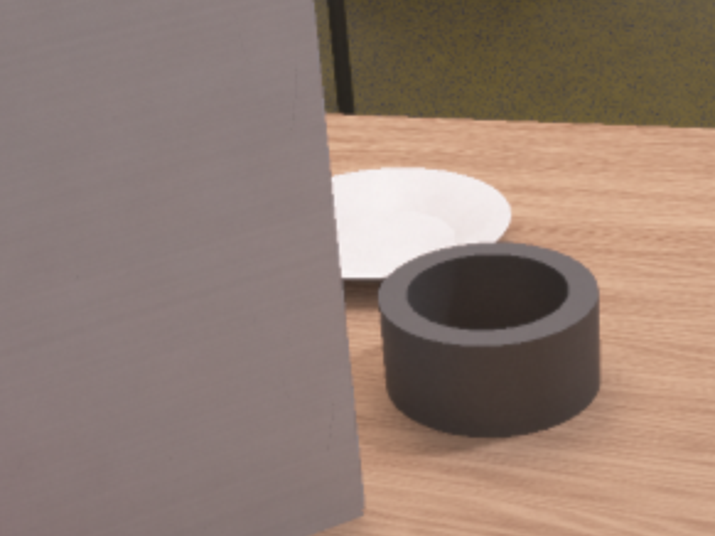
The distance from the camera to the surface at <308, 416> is 58.3 centimetres.
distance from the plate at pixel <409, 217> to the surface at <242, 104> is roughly 35.9 centimetres
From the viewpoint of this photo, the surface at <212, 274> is 53.8 centimetres away.
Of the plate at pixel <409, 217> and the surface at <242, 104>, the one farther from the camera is the plate at pixel <409, 217>.
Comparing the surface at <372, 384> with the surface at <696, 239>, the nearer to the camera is the surface at <372, 384>.
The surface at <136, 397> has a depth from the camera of 54.2 centimetres.
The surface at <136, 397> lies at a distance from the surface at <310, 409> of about 7.7 centimetres.
